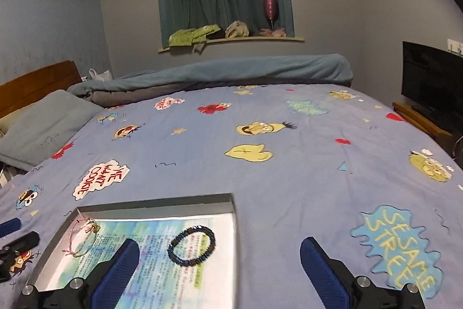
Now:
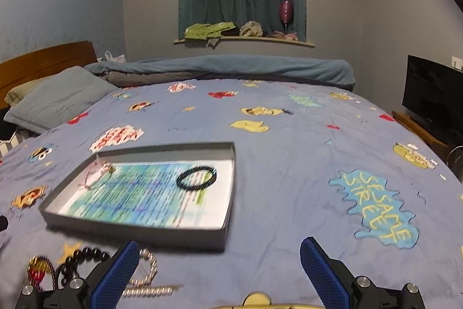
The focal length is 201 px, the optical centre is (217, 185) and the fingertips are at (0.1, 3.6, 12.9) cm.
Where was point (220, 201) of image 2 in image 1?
[223, 284]
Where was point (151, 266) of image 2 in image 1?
out of view
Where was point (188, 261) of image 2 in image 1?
out of view
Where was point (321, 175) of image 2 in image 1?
[341, 222]
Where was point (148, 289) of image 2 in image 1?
out of view
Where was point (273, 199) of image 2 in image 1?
[286, 271]
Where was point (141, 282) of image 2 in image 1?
out of view
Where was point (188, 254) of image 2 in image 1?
out of view
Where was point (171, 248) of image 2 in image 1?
out of view
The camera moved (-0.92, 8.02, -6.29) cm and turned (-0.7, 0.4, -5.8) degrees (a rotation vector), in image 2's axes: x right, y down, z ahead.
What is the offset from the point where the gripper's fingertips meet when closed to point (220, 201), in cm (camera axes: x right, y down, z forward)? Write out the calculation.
In image 1: (223, 284)
Lens distortion: too large to triangulate
Estimated depth ~ 26.0 cm
Right of the camera = (x - centre x) * depth / focal length = (220 - 217) * 26.0 / 201 = 0.4 cm
Down from the camera = (y - centre y) * depth / focal length = (201 - 185) * 26.0 / 201 = 2.1 cm
From the fingertips = (right, down, depth) - fingertips = (0.4, 2.1, 26.0) - (0.1, 3.6, 12.9) = (0.3, -1.5, 13.1) cm
Is that point where the fingertips would close? no
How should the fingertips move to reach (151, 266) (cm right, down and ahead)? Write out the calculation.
In image 1: out of view, so can't triangulate
Estimated depth ~ 18.9 cm
Right of the camera ~ -6.9 cm
Down from the camera ~ 8.3 cm
From the fingertips = (right, down, depth) - fingertips = (-6.9, 8.3, 18.9) - (0.1, 3.6, 12.9) = (-7.0, 4.7, 6.0) cm
Is that point where the fingertips would close? no
